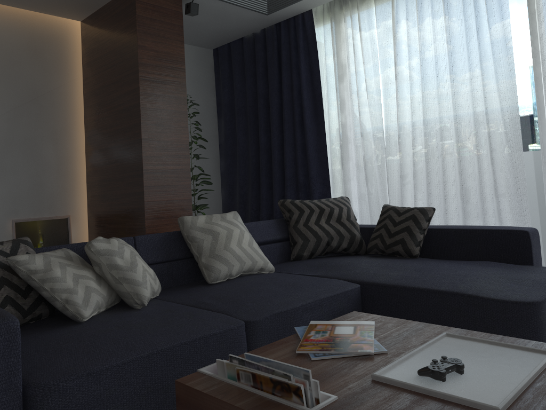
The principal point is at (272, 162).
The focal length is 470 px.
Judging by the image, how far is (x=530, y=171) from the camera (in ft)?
11.2

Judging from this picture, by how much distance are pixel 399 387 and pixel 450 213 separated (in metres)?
2.85

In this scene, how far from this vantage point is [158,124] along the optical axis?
3866 millimetres

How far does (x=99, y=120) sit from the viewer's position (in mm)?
4260

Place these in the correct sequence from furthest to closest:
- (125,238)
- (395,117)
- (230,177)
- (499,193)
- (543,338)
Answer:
(230,177) → (395,117) → (499,193) → (125,238) → (543,338)

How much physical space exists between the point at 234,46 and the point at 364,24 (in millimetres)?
1697

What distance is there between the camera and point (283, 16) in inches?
186

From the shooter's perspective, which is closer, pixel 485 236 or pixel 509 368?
pixel 509 368

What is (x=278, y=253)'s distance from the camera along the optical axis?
3311 mm

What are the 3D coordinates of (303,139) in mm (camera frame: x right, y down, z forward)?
(304, -235, 4757)

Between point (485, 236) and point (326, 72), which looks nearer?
point (485, 236)

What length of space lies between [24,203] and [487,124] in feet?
12.8

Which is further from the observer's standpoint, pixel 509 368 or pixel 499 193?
pixel 499 193

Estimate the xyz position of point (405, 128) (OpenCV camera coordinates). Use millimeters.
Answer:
(1124, -288, 3995)

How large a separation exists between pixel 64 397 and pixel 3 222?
316 cm

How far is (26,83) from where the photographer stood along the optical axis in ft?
14.0

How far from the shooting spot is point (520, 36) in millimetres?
3462

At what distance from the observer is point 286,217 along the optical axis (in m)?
3.47

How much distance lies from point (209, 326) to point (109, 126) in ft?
9.05

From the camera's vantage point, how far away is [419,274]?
2.50 m

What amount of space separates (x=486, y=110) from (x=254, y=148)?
2.48 metres

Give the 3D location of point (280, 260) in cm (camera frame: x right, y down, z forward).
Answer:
(5, 69, 332)

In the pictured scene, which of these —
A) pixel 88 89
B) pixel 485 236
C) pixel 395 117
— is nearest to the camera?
pixel 485 236
